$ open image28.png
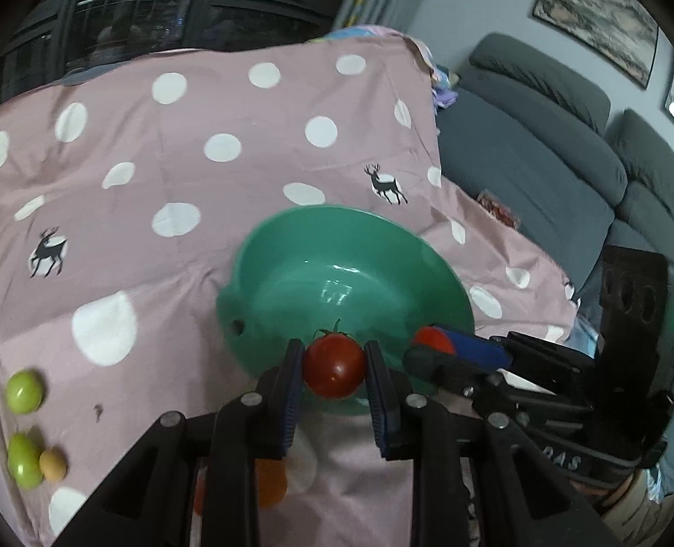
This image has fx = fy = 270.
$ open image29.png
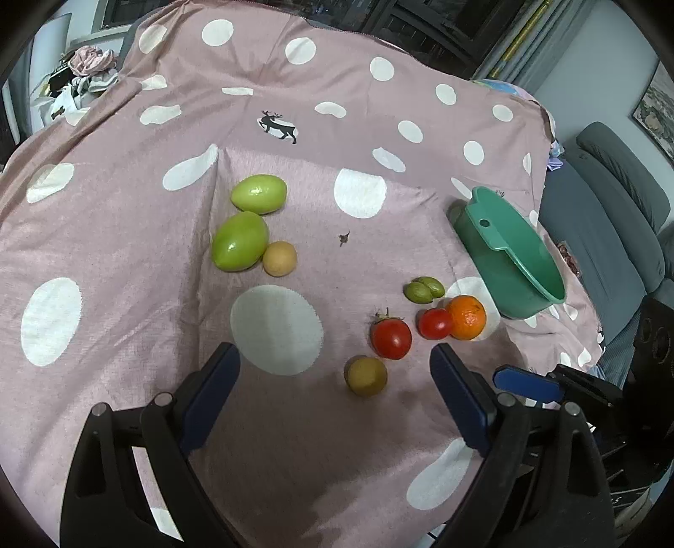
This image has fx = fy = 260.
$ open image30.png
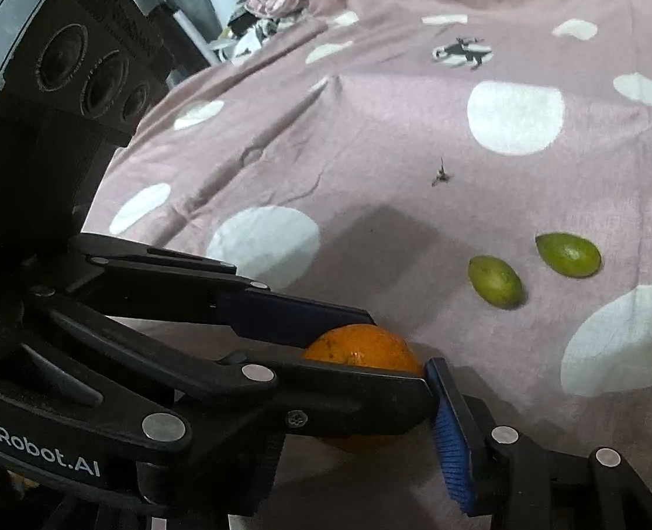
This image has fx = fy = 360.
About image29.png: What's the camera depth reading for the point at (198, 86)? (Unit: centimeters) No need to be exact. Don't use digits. thirty-three centimetres
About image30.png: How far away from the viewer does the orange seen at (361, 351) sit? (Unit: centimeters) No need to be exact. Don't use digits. ten centimetres
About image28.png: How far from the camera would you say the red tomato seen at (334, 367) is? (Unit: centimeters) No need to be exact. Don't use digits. ten centimetres
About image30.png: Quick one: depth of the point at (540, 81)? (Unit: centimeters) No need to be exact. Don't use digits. twenty-five centimetres
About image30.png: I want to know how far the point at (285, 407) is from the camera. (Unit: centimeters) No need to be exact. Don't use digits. seven centimetres
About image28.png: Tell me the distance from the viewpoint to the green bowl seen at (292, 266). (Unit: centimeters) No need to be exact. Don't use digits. twenty-nine centimetres
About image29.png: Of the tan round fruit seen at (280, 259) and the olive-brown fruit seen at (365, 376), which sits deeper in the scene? the tan round fruit
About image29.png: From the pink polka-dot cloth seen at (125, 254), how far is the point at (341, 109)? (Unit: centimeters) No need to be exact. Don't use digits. fifty centimetres
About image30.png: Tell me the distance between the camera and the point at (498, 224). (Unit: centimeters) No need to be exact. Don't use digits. seventeen centimetres
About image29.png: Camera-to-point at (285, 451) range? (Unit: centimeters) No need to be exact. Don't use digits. twelve centimetres
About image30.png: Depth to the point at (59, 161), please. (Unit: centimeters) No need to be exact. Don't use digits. eight centimetres
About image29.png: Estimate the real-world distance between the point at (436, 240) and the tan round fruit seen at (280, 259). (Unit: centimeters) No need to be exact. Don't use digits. nineteen centimetres
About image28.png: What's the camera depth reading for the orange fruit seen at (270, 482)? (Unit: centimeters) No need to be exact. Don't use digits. thirteen centimetres
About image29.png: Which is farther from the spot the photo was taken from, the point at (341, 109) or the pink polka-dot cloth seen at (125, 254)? the point at (341, 109)
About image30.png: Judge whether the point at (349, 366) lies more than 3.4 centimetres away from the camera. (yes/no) yes
